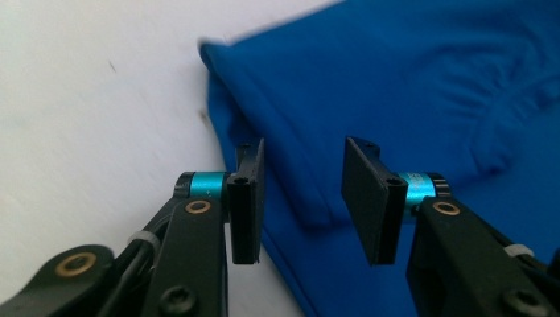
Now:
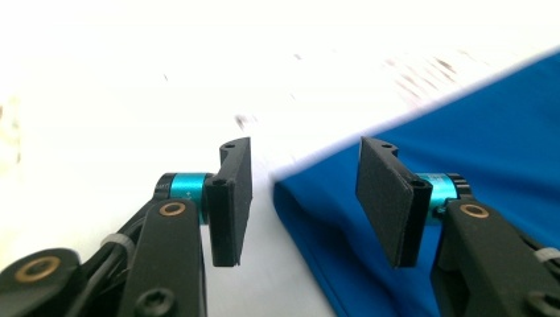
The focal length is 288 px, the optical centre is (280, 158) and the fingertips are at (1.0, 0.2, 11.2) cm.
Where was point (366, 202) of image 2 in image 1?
[349, 201]
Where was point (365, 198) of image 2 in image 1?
[348, 197]
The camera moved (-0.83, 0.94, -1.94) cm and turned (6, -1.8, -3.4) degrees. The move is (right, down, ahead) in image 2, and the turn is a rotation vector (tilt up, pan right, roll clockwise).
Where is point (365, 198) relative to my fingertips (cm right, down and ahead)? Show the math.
In image 1: (348, 197)
Lens distortion: small
Without the rotation = (348, 197) rotated by (-6, 1.8, 3.4) degrees = (356, 233)
Shift in y = 233 − 198 = 35 px
Pixels from centre = 233 − 158 = 75 px
Depth = (focal length × move down − pixels from centre × move ahead) / shift = (288 × 0.94 − 75 × (-1.94)) / 35 = (270.72 − (-145.5)) / 35 = 416.22 / 35 = 11.9 cm
Right of the camera = (x − centre x) × depth / focal length = (365 − 280) × 11.9 / 288 = 3.5 cm
Down from the camera = (y − centre y) × depth / focal length = (198 − 158) × 11.9 / 288 = 1.7 cm
Offset = (right, down, depth) − fingertips = (3.5, 1.7, 11.9) − (1.0, 0.2, 11.2) = (2.5, 1.5, 0.7) cm
Between the fingers? maybe
